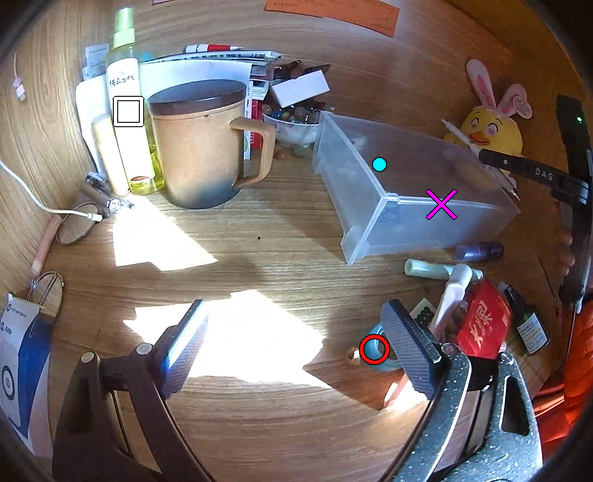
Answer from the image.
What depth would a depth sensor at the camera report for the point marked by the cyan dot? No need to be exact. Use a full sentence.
The camera sees the point marked by the cyan dot at a depth of 307 millimetres.
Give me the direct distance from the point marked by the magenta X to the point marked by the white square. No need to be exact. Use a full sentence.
The distance from the point marked by the magenta X to the point marked by the white square is 288 millimetres.
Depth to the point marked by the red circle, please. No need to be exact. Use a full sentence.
In camera coordinates, the point marked by the red circle has a depth of 134 millimetres.
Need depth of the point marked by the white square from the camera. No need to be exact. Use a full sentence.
The camera is separated from the point marked by the white square by 144 millimetres.
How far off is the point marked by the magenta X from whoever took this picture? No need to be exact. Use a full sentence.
In camera coordinates, the point marked by the magenta X has a depth of 154 millimetres.
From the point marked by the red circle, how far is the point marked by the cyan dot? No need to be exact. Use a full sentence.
The segment joining the point marked by the red circle and the point marked by the cyan dot has a length of 262 millimetres.
